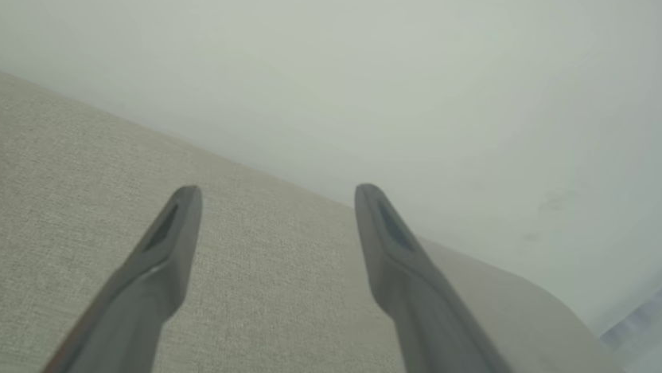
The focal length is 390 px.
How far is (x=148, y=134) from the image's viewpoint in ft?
1.35

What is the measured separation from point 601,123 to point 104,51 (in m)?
0.85

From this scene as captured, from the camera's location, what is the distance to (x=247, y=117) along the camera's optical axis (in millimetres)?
600

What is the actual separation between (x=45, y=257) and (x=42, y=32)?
41.9cm

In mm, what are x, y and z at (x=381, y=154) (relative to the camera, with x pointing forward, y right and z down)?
(684, 85, -57)

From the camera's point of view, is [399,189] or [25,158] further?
[399,189]

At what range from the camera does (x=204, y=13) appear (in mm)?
509

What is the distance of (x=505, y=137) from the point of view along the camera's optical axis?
717 millimetres

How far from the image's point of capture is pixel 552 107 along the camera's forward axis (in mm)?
703

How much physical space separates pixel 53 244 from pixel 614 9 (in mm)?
804

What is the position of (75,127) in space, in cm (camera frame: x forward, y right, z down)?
(34.6, -24.5, -5.7)

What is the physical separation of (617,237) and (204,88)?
0.94m

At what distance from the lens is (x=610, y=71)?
687 millimetres

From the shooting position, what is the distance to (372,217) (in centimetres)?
9.2

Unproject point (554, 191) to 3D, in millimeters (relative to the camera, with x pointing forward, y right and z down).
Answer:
(809, 439, 9)

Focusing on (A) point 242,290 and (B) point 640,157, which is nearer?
(A) point 242,290

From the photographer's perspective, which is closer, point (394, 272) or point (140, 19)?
point (394, 272)

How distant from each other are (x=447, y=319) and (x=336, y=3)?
546mm

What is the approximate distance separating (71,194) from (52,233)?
4.2 centimetres

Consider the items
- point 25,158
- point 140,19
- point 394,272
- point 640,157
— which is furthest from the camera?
point 640,157

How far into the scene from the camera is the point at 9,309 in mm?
189

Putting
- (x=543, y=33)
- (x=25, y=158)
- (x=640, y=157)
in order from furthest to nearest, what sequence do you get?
(x=640, y=157)
(x=543, y=33)
(x=25, y=158)

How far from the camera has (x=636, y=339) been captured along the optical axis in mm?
1151
